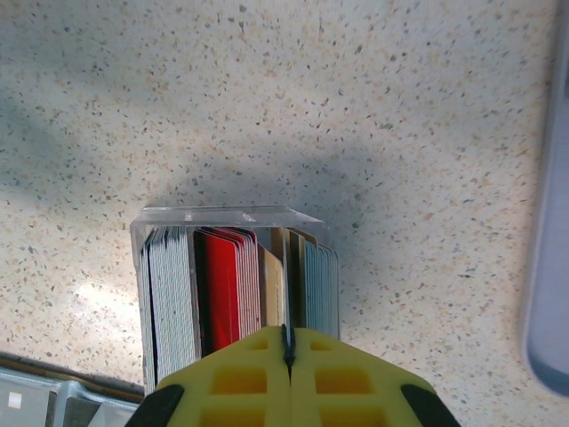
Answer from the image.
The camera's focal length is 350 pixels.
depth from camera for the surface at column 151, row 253 About 164 mm
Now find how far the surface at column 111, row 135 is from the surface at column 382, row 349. About 219 mm
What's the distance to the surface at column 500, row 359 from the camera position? About 215 mm
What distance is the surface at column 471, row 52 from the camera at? About 195 mm
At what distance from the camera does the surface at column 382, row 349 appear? About 221 mm
